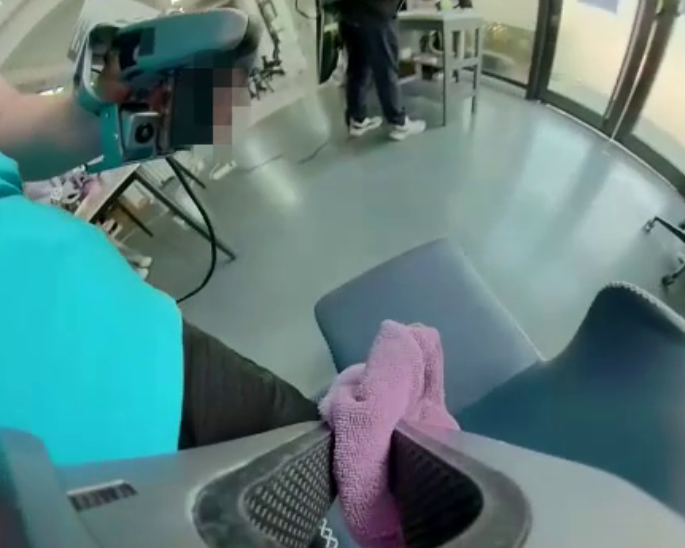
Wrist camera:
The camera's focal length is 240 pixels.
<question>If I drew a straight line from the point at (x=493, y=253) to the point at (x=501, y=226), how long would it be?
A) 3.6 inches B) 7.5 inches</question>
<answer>B</answer>
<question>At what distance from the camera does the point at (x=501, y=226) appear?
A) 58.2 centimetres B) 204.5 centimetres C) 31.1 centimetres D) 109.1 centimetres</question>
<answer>D</answer>
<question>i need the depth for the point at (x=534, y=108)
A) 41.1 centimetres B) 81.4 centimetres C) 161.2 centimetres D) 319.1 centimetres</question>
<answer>C</answer>
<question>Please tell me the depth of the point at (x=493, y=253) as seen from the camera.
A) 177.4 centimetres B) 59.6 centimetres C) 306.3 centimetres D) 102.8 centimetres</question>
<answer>D</answer>
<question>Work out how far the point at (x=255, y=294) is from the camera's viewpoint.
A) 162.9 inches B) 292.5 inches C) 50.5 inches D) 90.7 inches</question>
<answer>C</answer>
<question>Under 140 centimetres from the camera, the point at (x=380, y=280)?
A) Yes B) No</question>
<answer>A</answer>
